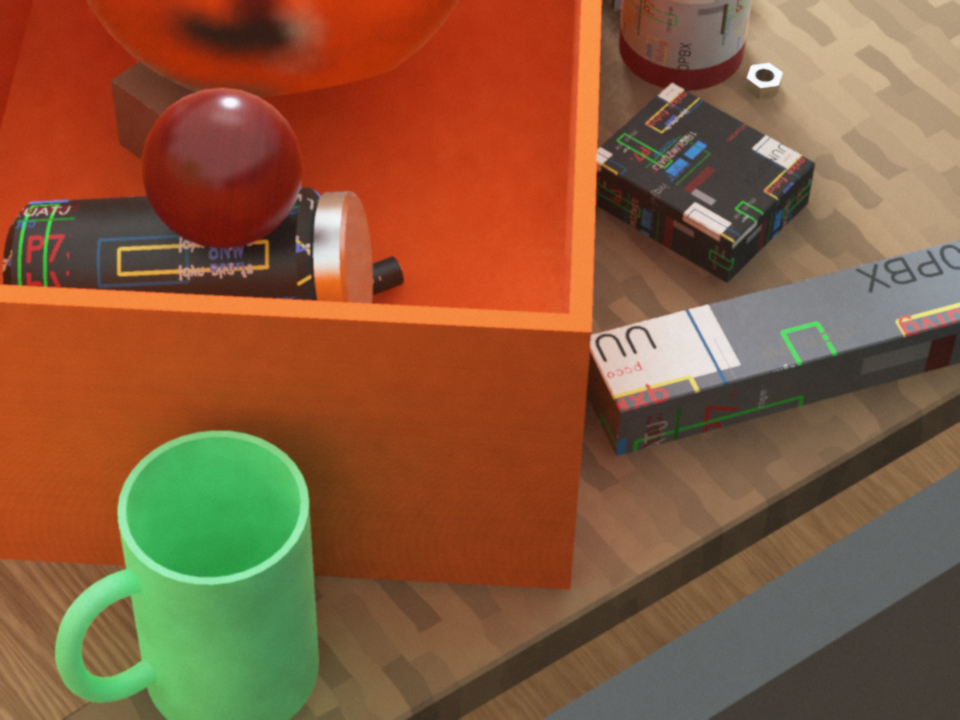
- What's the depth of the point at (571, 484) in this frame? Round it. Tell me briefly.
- 96 centimeters or so.
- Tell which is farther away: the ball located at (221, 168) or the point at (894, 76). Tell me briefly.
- It would be the point at (894, 76).
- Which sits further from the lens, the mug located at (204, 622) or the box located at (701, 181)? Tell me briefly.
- The farther one is the box.
